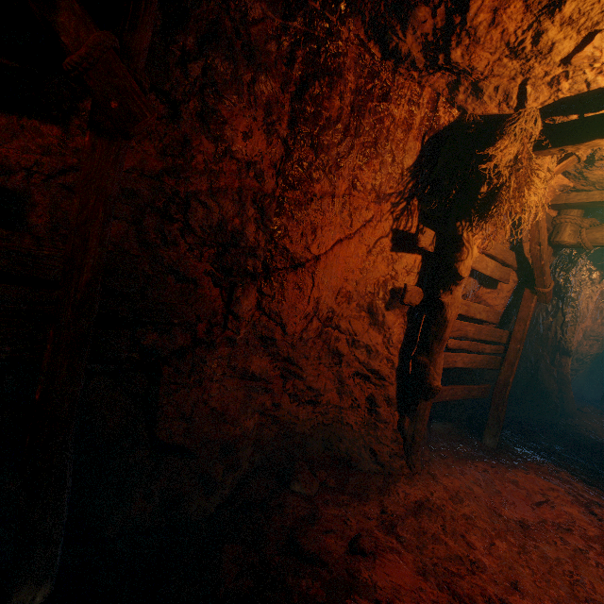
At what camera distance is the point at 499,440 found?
5836 mm

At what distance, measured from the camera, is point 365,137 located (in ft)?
10.4

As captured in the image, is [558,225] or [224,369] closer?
[224,369]

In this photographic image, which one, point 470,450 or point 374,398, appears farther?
point 470,450

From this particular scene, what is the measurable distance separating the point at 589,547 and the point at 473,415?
3.59m

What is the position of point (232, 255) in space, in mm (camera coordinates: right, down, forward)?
(-602, -405, 2619)

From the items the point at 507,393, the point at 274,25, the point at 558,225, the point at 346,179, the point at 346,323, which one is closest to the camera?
the point at 274,25

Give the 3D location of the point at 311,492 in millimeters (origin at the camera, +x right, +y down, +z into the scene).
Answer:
(103, 1971, 3131)

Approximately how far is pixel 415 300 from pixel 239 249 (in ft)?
7.48

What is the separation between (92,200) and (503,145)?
12.4 feet

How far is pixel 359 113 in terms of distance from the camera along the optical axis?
307cm

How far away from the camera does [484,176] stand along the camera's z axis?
355 cm

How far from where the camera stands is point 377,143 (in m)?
3.27

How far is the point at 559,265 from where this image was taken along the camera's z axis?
6.84 m

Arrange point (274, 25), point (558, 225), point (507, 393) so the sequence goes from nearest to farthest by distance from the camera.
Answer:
point (274, 25) → point (558, 225) → point (507, 393)

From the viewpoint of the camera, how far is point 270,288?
2.82 m

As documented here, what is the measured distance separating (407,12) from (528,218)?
8.28 feet

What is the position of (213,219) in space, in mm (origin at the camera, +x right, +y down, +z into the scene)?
(-726, -679, 2484)

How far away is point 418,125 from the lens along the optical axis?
11.2 ft

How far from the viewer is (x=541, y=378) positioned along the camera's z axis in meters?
7.45

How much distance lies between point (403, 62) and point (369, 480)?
4.49 meters

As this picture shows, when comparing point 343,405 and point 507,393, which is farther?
point 507,393

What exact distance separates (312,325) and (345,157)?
1786 millimetres
